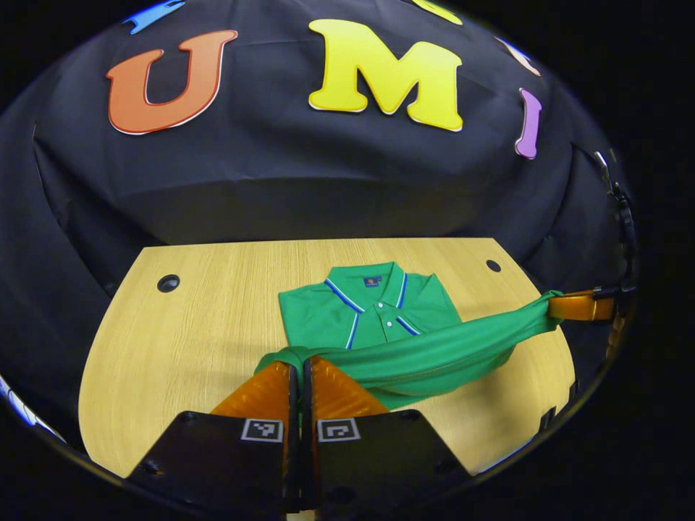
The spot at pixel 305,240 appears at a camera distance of 54.3 centimeters.
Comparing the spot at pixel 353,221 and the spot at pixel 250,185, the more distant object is the spot at pixel 353,221.
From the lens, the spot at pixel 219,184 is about 39.1 centimeters away.
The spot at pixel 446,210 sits 56.8 centimeters from the camera.
